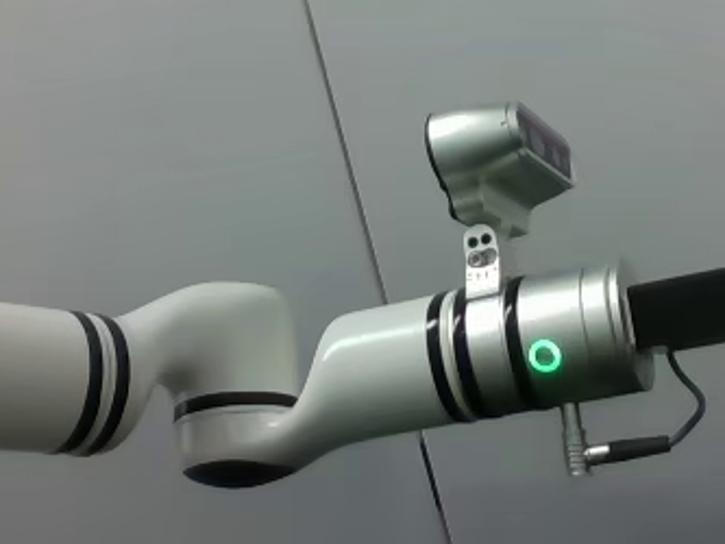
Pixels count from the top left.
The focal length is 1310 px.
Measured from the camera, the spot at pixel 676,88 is 31.8in away.
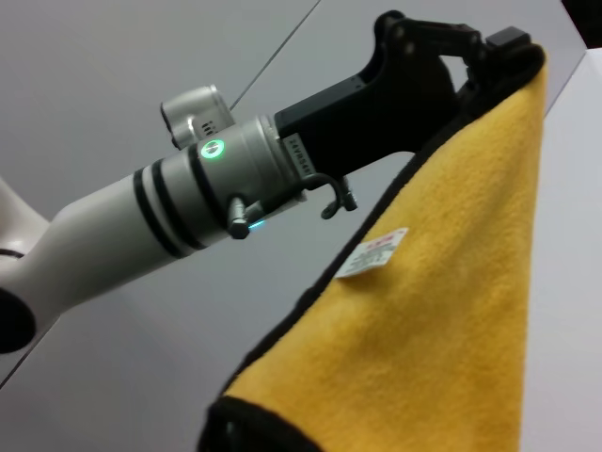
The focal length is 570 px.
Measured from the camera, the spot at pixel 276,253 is 27.4in away.
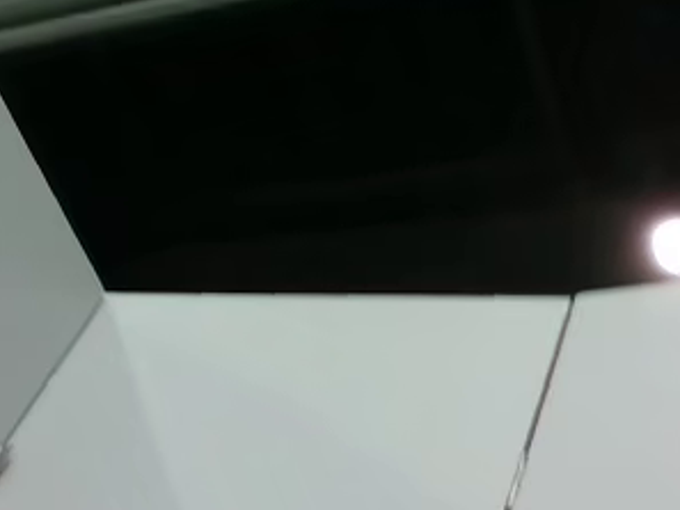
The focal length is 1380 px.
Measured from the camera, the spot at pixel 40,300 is 40.8in away.
